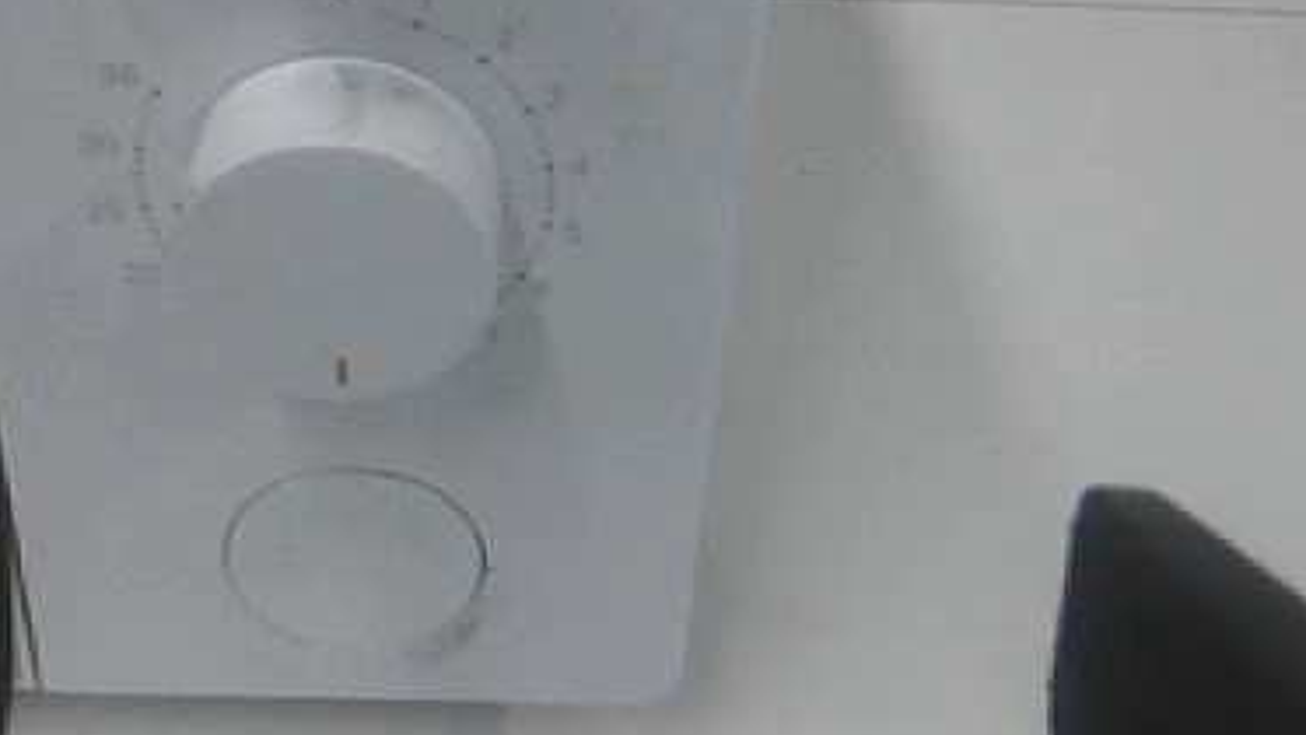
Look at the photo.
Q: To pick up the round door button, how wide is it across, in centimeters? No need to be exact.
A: 4 cm
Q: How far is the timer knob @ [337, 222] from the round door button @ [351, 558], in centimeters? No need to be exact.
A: 7 cm
